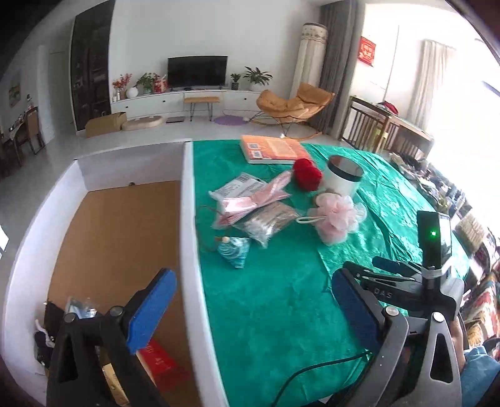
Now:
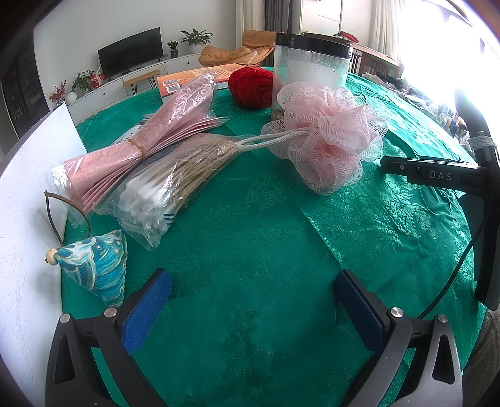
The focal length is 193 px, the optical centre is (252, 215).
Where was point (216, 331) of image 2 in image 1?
[281, 283]
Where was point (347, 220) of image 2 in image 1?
[335, 258]
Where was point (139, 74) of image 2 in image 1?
[200, 95]
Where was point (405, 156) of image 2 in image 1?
[381, 234]
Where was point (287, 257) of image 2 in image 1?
[309, 265]
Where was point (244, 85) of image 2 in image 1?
[303, 176]
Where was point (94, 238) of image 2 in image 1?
[239, 238]
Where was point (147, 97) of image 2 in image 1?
[231, 148]
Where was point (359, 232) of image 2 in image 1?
[339, 264]
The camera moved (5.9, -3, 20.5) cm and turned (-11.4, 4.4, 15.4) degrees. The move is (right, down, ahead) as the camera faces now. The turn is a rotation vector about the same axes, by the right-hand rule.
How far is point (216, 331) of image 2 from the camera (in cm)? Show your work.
Same point in image 1: (281, 283)
Lens distortion: too large to triangulate
Depth ~ 9.2 cm
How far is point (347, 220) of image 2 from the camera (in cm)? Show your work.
Same point in image 1: (335, 258)
Lens distortion: too large to triangulate
Depth ~ 13.6 cm
